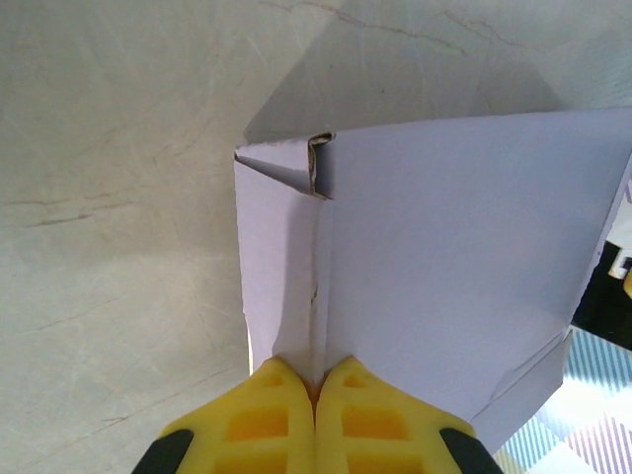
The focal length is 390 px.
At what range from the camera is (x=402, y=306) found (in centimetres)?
10.0

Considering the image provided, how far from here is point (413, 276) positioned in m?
0.098

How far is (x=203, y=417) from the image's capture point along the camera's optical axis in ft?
0.218

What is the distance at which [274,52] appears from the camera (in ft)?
0.252

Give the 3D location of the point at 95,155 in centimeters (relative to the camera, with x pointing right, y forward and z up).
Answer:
(-3.8, 6.8, 1.5)

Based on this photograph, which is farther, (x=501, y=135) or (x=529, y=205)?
(x=529, y=205)

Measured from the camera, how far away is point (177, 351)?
11.7cm

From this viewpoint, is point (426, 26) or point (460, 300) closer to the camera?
point (426, 26)

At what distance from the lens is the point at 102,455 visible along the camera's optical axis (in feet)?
0.416

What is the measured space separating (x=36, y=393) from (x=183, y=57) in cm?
8.6

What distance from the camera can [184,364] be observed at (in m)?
0.124

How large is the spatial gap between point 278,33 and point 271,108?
15 mm

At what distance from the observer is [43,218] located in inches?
2.70

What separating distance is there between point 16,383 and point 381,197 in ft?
0.300

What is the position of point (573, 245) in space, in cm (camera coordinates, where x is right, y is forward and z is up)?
(12.4, 18.1, -0.3)

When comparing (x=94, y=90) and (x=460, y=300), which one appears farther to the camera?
(x=460, y=300)

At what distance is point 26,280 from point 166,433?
4.1 centimetres

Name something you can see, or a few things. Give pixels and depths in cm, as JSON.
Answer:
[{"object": "box wall", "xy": [316, 295], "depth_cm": 7.8}, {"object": "lavender panel", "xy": [453, 256], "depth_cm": 10.8}]
